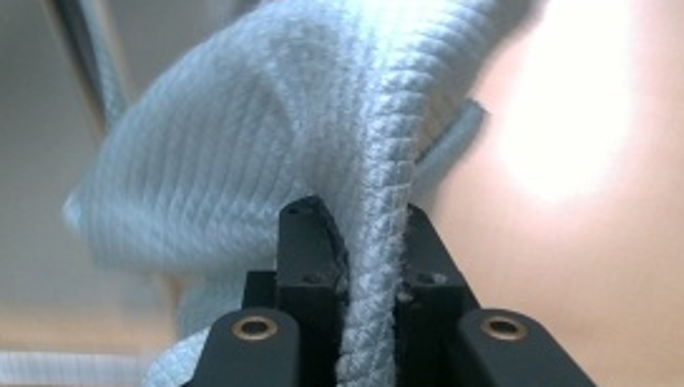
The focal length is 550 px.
* **the point at [265, 217] depth estimate (mm):** 124
* **distance camera to the point at [496, 81] (mm):** 325
* **closer to camera (the point at [612, 49] vs the point at [458, 358]):** point at [458, 358]
* **the point at [179, 197] distance to camera (mm):** 139
* **est. distance the point at [458, 358] to the point at [265, 217] (mm):** 63
* **the point at [619, 13] observed depth (mm):** 386
